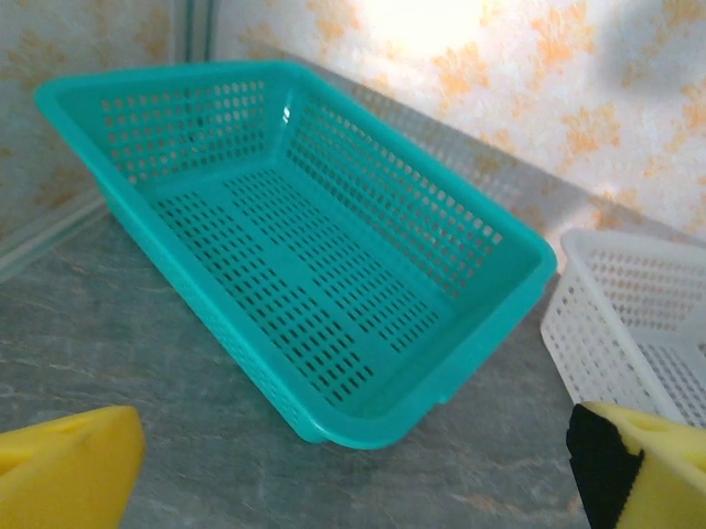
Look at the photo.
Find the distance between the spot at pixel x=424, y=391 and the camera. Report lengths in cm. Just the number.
22.3
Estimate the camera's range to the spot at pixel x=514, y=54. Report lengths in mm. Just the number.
410
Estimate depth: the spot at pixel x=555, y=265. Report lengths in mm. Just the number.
340
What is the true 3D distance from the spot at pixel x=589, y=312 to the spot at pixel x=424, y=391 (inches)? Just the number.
7.8
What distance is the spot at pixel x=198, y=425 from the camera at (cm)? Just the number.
28.1
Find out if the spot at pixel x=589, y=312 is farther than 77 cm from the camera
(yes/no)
no
